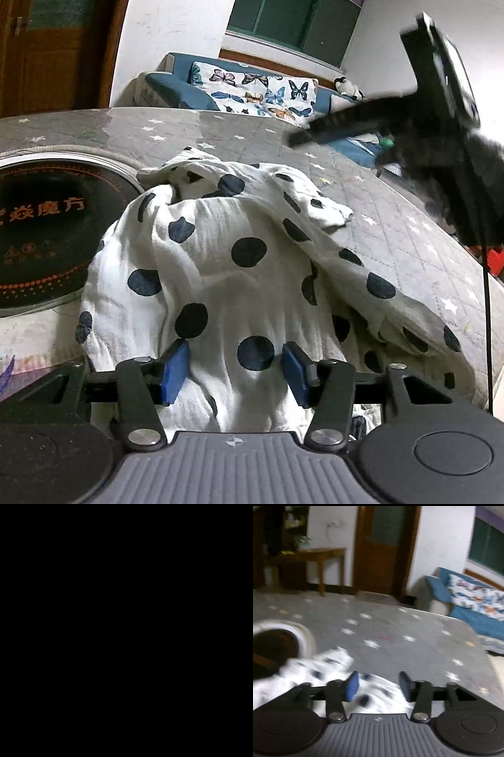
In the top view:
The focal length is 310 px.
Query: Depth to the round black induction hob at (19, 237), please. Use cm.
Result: About 20.1 centimetres from the camera.
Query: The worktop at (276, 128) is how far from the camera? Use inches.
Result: 26.2 inches.
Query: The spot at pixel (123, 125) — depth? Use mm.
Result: Its depth is about 441 millimetres.
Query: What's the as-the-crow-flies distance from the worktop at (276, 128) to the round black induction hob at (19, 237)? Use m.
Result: Just about 0.587 metres.
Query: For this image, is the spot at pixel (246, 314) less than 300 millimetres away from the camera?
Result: Yes.
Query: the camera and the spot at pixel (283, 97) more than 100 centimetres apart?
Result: Yes.
